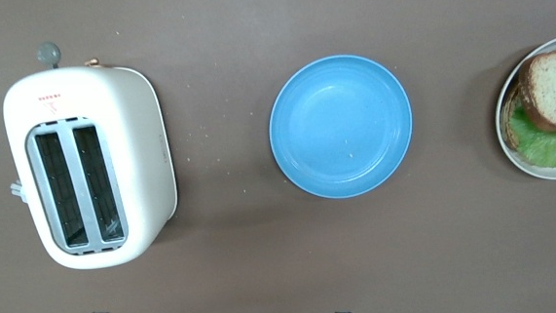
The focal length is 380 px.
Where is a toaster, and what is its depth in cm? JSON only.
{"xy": [85, 125], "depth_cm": 39.3}
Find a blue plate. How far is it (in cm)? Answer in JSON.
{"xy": [340, 117], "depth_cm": 53.9}
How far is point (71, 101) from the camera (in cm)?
38.1
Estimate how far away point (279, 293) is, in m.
0.613
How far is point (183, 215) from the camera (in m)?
0.581
